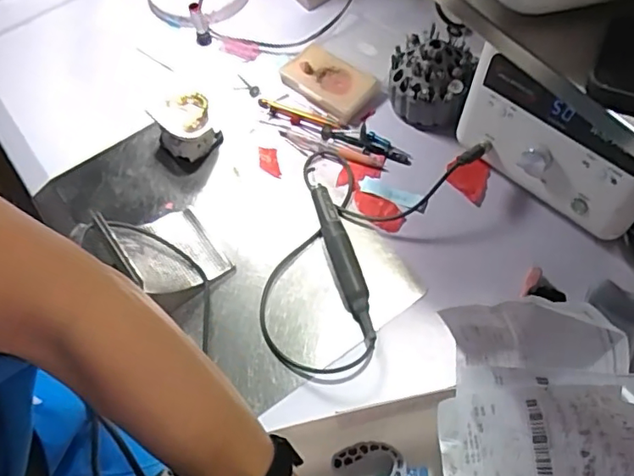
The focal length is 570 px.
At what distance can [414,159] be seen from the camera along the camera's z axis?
0.692 m

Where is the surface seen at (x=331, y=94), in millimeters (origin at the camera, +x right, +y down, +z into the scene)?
(21, -184, 749)

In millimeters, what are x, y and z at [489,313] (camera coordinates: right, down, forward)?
(123, 54, 399)

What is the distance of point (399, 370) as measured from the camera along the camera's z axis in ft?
1.895

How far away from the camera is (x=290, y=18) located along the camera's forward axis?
33.43 inches

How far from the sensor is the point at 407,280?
2.050 feet

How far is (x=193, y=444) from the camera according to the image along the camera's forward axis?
0.318m

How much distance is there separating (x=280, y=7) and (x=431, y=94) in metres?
0.322

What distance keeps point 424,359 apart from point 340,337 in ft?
0.297

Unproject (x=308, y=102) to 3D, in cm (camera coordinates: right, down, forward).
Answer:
(-0.9, -17.5, 75.2)

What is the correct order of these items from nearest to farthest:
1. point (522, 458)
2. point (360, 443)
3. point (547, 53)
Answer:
point (522, 458) < point (547, 53) < point (360, 443)

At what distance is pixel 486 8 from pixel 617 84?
12.7 centimetres

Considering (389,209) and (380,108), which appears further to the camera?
(380,108)

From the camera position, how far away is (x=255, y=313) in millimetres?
611

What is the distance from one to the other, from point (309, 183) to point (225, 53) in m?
0.256

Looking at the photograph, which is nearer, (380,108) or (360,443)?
(360,443)

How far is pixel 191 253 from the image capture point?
2.104 feet

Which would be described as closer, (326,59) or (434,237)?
(434,237)

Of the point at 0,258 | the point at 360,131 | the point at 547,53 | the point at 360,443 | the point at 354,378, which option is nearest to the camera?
the point at 0,258

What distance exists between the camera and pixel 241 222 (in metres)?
0.724

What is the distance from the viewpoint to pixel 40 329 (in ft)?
0.922

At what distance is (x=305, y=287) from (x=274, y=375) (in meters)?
0.099

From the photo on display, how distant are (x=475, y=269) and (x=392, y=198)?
0.135 meters
